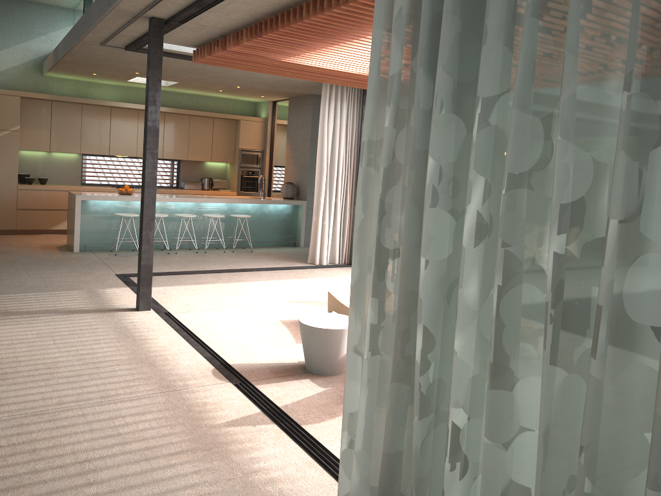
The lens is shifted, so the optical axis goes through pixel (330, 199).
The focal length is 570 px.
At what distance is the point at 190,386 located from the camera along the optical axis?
13.0 ft

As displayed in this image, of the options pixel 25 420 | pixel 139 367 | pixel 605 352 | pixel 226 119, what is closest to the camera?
pixel 605 352

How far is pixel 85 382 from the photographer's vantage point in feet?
12.9

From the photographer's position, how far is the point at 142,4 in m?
5.21

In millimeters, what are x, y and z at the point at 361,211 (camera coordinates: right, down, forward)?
(118, 44, 2203)

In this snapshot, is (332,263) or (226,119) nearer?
(332,263)

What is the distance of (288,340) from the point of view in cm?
524

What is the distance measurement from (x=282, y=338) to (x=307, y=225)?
5882 mm

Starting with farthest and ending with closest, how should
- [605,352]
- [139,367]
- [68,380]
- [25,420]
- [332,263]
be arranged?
[332,263], [139,367], [68,380], [25,420], [605,352]

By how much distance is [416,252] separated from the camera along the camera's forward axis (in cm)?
195

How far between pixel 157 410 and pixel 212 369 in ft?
2.55

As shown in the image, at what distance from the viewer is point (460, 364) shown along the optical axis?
1.76 m

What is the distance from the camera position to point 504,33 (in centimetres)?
169

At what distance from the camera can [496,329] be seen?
63.8 inches

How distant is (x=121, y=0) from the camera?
5119mm

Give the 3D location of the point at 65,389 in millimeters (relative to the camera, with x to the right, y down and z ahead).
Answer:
(-1765, 1259, 3800)

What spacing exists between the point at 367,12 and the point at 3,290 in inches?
196

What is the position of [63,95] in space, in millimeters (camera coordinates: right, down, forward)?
(-5171, -2018, 11051)

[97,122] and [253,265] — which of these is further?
[97,122]

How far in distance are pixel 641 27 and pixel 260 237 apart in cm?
974

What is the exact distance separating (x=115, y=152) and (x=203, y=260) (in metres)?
3.76

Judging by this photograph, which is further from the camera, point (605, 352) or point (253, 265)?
point (253, 265)

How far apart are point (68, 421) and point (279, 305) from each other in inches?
130
